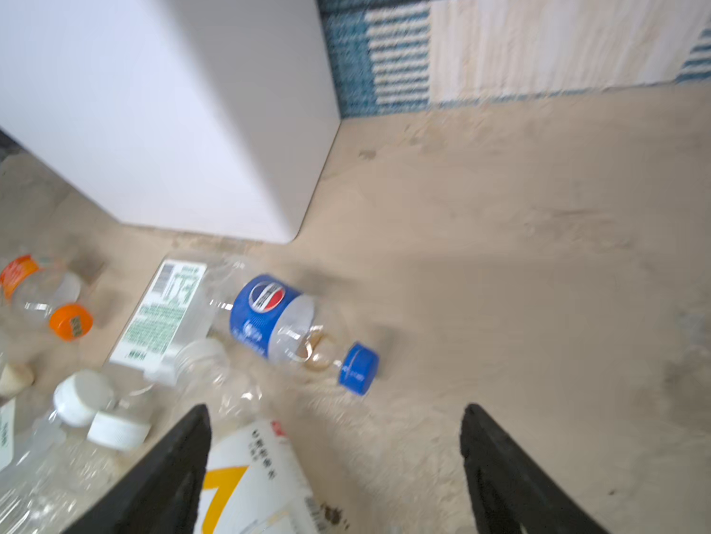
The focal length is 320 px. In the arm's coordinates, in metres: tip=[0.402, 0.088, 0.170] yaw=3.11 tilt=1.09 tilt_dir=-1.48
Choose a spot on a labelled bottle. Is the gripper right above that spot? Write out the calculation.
Labelled bottle: at (258, 491)
Spot straight below the gripper: (387, 460)
Offset right in the image: about -0.070 m
Offset up in the image: about -0.015 m
Image right, in the arm's axes = (cos(yaw), sin(yaw)) = (cos(3.11), sin(3.11)) = (-1.000, 0.032)
Image up, in the arm's axes = (-sin(yaw), cos(yaw)) = (-0.032, -1.000)
Move = offset right * image right + offset up * image up = -0.070 * (-1.000, 0.032) + (-0.015) * (-0.032, -1.000) = (0.070, 0.013) m
Target = tip + move = (0.402, 0.088) + (0.070, 0.013) = (0.472, 0.101) m
Distance to move = sqrt(0.070^2 + 0.013^2) = 0.071 m
Lined up (within 0.02 m)? 0.071 >= 0.02, so no
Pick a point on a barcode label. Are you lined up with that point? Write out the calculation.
Barcode label: at (163, 278)
Spot straight below the gripper: (387, 460)
Offset right in the image: about -0.194 m
Offset up in the image: about 0.139 m
Image right, in the arm's axes = (cos(yaw), sin(yaw)) = (cos(3.11), sin(3.11)) = (-1.000, 0.032)
Image up, in the arm's axes = (-sin(yaw), cos(yaw)) = (-0.032, -1.000)
Move = offset right * image right + offset up * image up = -0.194 * (-1.000, 0.032) + 0.139 * (-0.032, -1.000) = (0.190, -0.145) m
Target = tip + move = (0.402, 0.088) + (0.190, -0.145) = (0.592, -0.057) m
Distance to move = sqrt(0.190^2 + (-0.145)^2) = 0.239 m
Lined up (within 0.02 m)? 0.239 >= 0.02, so no
